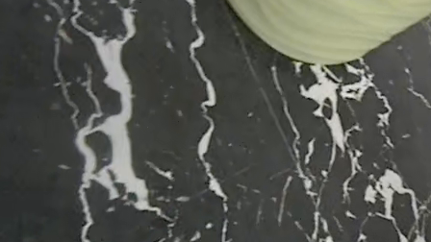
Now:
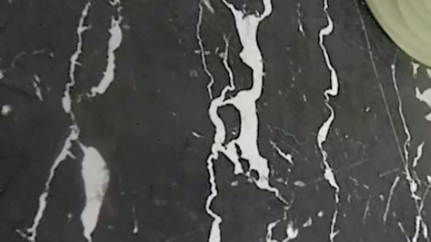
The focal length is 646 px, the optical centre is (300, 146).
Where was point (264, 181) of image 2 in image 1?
[143, 203]
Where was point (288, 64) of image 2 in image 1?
[158, 82]
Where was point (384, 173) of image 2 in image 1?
[274, 175]
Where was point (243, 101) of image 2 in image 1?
[113, 126]
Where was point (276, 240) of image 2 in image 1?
out of view
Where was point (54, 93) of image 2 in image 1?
out of view
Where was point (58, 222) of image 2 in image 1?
out of view
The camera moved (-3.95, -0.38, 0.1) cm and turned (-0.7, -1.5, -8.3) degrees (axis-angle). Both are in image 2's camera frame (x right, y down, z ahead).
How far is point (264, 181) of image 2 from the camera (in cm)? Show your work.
Same point in image 1: (143, 203)
Lens distortion: small
Corrected for the turn = (143, 203) rotated by (0.7, 1.5, 8.3) degrees = (155, 173)
Disparity in x = 155 - 264 = -109 px
Pixels from centre = 155 - 300 = -145 px
Depth = (focal length * move right - pixels from centre * move ahead) / disparity = (646 * (-3.95) - (-145) * 0.1) / (-109) = (-2551.7 - (-14.5)) / (-109) = -2537.2 / (-109) = 23.3 cm
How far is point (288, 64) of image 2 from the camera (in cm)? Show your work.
Same point in image 1: (158, 82)
Lens distortion: small, but non-square pixels can throw off triangulation
Depth by eye ≈ 25.0 cm
